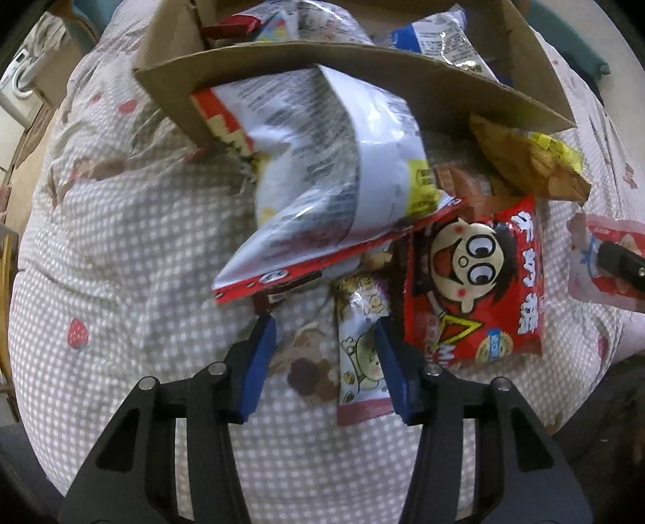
**Question:** Point to a small white packet.
**Answer:** (363, 350)

**Question:** Give me the range from the camera to pixel (501, 406). No need to be exact. Spell it out.
**Answer:** five centimetres

**Question:** Estimate depth: the checked bedspread at (120, 282). No need to be exact. Spell it out.
**Answer:** eleven centimetres

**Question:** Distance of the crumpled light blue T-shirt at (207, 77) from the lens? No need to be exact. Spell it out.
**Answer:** no crumpled light blue T-shirt visible

**Question:** Find the large white-and-red bag and give the pixel.
**Answer:** (322, 161)

**Question:** Estimate the camera's range to pixel (296, 246). No need to be exact. Spell it out.
**Answer:** seven centimetres

**Question:** Find an open cardboard box and give the pixel.
**Answer:** (281, 60)

